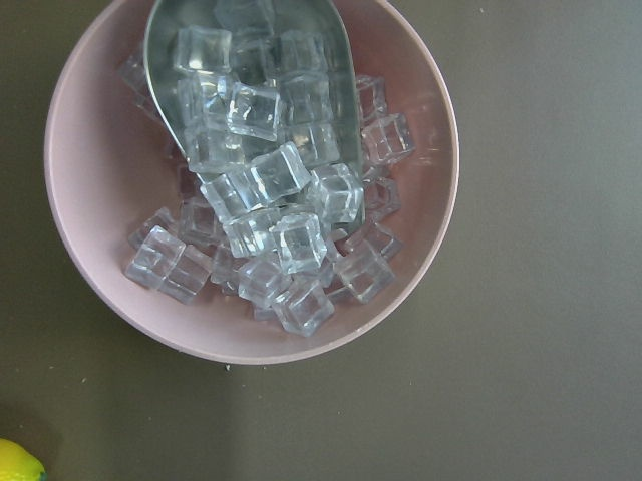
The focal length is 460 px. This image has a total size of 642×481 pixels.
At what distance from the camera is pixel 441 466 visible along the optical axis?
13.13 inches

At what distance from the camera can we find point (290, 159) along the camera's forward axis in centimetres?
22.9

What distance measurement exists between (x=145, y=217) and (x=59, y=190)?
0.216 ft

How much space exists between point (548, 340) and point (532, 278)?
0.154 ft

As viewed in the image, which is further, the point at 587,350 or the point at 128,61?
the point at 587,350

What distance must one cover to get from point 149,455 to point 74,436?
0.053m

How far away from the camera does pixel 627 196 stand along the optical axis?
334 millimetres

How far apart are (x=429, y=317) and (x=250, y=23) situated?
22.2 cm

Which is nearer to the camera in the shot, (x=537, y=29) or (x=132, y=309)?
(x=132, y=309)

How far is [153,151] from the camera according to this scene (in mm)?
293

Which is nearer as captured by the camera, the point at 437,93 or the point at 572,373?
the point at 437,93

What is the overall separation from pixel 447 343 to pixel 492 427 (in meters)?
0.070

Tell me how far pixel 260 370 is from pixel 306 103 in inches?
7.43

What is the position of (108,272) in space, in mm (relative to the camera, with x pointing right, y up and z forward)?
(-109, -17, 238)

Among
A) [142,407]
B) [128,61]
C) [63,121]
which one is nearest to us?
[63,121]

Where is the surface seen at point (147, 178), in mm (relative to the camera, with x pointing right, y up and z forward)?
(-109, 38, 291)

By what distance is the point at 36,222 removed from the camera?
31.7 centimetres

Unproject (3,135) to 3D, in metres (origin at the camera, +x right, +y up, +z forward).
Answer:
(-0.217, 0.070, 0.314)

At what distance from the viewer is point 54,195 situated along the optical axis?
0.724 feet

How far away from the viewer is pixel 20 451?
29.8 cm

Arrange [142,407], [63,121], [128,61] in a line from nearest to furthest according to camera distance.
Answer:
1. [63,121]
2. [128,61]
3. [142,407]

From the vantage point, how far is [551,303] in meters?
0.334

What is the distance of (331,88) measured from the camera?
235 millimetres
